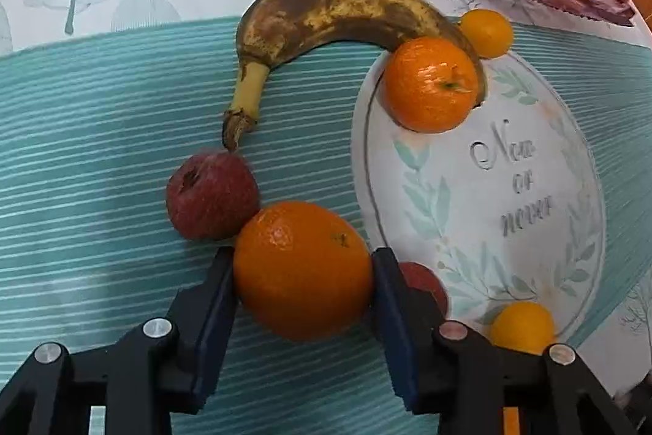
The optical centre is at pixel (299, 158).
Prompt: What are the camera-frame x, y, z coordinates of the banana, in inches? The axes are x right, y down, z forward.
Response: (0.1, -2.6, 6.3)

